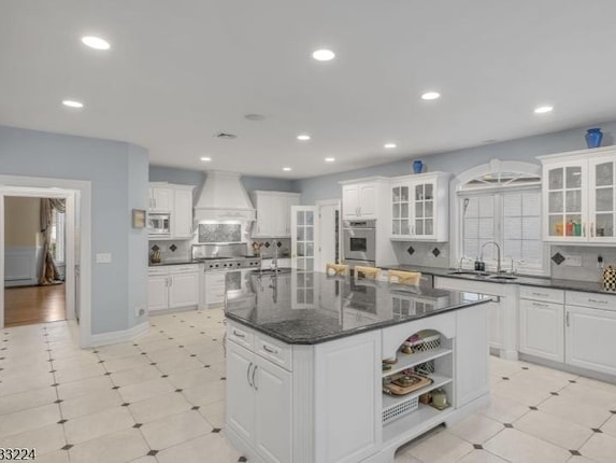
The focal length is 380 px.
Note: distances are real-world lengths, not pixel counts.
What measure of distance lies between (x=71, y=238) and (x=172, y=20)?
5.64m

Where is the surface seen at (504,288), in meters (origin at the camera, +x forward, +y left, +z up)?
(4.34, -2.29, -0.66)

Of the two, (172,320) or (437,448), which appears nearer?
(437,448)

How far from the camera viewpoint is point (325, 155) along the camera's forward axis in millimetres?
6080

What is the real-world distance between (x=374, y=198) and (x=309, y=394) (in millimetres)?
4522

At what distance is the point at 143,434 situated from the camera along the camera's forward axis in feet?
9.49

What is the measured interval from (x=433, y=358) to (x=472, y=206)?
3374mm

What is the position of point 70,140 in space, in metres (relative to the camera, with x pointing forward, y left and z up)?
(4.84, 2.94, 1.13)

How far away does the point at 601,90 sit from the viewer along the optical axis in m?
3.18

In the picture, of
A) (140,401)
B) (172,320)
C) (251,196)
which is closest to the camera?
(140,401)

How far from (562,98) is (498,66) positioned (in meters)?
1.12

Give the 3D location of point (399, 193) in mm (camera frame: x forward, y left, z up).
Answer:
(6165, -1495, 623)

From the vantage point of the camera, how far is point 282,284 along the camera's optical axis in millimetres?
4064

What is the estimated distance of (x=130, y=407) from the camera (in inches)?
131

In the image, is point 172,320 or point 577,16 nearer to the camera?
point 577,16

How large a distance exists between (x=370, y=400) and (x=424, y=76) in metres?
2.38

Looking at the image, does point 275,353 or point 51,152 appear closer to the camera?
point 275,353

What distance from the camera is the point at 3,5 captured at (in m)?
2.08

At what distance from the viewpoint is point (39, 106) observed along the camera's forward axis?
3.74 metres

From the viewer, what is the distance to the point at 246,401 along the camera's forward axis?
8.19ft

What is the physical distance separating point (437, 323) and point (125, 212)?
431 centimetres

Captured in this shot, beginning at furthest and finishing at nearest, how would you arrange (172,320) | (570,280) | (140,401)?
(172,320)
(570,280)
(140,401)

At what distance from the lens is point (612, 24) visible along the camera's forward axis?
2150 mm
